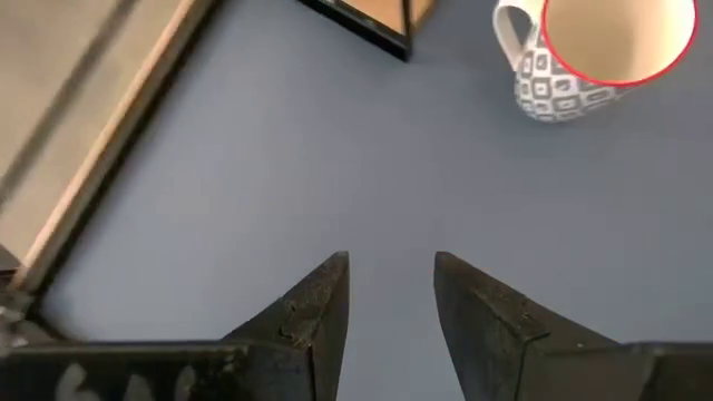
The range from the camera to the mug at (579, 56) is 9.2 inches.
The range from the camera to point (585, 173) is 12.2 inches.
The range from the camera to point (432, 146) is 13.0 inches.
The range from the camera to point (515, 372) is 2.4 inches.
